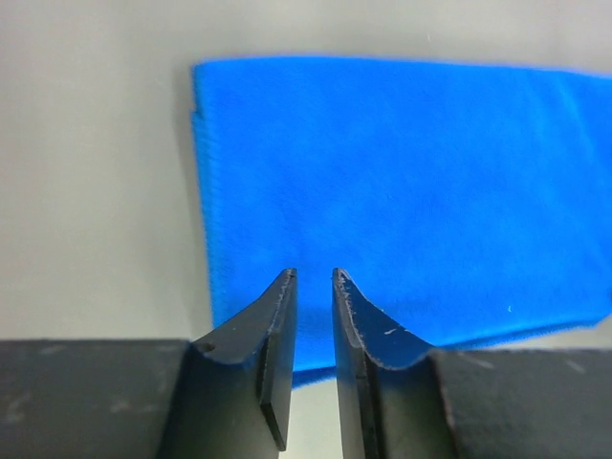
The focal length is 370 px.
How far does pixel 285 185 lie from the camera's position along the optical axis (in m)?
0.195

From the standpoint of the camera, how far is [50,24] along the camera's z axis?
0.545 feet

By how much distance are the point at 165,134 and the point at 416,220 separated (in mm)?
145

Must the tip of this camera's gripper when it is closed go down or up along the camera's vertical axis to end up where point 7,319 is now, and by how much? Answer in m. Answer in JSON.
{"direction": "down", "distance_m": 0.023}

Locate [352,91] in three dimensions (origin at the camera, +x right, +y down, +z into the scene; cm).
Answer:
(2.2, -7.5, 20.2)

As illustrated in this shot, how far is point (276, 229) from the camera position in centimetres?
19.6

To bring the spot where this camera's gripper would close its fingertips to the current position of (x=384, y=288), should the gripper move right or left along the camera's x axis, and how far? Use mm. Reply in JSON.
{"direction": "right", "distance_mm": 42}

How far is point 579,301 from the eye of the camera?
0.266 metres

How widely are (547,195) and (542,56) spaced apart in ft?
0.299

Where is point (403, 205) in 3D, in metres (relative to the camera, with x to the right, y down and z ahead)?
(0.054, -0.015, 0.217)

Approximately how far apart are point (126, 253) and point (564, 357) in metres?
0.191

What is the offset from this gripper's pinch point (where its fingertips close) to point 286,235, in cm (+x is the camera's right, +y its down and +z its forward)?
(-1.4, -1.6, 4.9)

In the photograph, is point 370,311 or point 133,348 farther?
point 370,311

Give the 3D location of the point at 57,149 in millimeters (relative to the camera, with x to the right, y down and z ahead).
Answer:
(-118, -38, 172)

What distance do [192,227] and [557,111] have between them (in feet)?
0.787

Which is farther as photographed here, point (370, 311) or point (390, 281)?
point (390, 281)

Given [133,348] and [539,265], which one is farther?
[539,265]

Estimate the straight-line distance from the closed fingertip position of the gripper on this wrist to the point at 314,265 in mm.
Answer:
55

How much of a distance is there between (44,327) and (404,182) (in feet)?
0.661

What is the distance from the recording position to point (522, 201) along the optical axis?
24.2cm

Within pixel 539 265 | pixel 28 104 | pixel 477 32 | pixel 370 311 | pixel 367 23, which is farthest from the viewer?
pixel 539 265

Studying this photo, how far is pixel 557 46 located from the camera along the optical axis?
245mm

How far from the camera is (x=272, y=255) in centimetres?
19.6

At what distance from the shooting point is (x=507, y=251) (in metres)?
0.240

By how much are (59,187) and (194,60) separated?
0.089m

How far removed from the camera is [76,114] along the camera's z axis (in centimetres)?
17.3

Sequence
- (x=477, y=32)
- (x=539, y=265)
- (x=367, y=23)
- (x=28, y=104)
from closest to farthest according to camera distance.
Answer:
(x=28, y=104) → (x=367, y=23) → (x=477, y=32) → (x=539, y=265)
